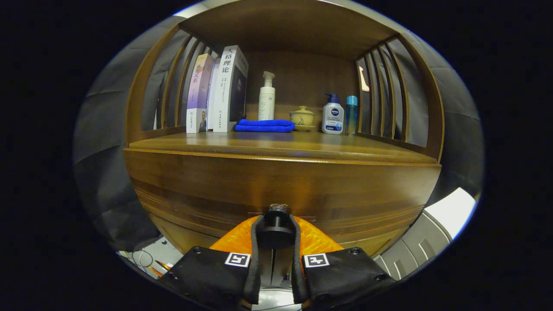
How far into the scene is the small lidded pot at pixel (302, 116), counting from the camera (inches)? Round it.
14 inches
Estimate the extra distance from the camera to the slim blue bottle at pixel (351, 113) compared with point (372, 180). I need it in inches. Round it.
9 inches
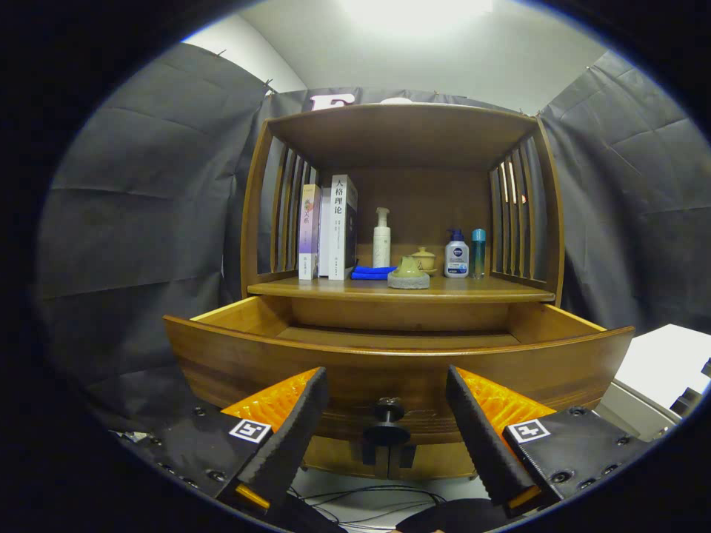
How far into the scene is the white pump bottle at pixel (381, 238), counting from the camera (inches)? Round it.
23 inches
Estimate the extra distance from the camera to point (234, 175) compared with the wooden drawer at pixel (398, 366). I need it in inches. Round it.
32 inches
